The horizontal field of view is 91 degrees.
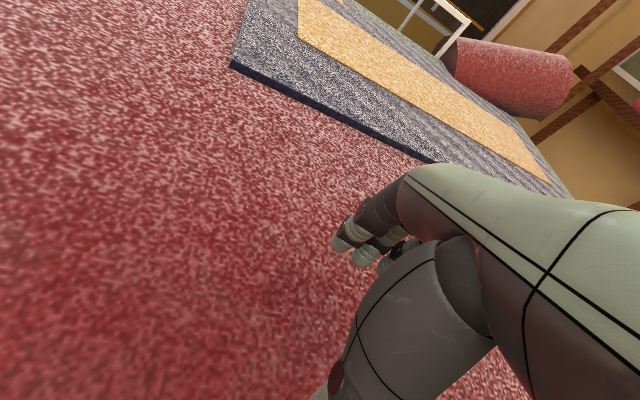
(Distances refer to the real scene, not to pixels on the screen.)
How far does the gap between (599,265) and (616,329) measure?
1.2cm

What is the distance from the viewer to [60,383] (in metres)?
0.177

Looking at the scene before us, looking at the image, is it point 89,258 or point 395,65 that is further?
point 395,65

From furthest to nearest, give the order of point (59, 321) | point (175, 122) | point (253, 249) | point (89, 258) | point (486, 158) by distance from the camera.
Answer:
point (486, 158)
point (175, 122)
point (253, 249)
point (89, 258)
point (59, 321)

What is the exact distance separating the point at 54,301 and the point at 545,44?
381.6 centimetres

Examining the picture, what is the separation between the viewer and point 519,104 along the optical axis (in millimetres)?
1227

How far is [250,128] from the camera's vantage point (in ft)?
1.290

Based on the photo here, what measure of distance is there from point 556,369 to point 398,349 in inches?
1.53

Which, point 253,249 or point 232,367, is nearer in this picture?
point 232,367

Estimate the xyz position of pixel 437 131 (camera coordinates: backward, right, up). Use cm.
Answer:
(-71.0, 26.7, 15.5)

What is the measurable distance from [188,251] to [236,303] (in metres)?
0.059

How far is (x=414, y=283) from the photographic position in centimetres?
8.8

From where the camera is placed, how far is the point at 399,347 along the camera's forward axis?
0.289 ft

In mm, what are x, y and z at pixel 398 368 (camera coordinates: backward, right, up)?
(-89, 22, -48)

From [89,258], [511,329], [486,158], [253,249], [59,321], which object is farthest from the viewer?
[486,158]

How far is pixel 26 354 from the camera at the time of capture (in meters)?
0.176

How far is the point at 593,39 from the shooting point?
278.4cm

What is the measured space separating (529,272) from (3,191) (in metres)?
0.303

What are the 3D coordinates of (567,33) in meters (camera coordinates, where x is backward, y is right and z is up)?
(-1.494, 1.182, 0.795)

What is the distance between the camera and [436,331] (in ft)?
0.273

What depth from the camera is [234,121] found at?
0.385m

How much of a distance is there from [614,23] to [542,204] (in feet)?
12.741

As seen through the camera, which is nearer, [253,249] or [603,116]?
[253,249]
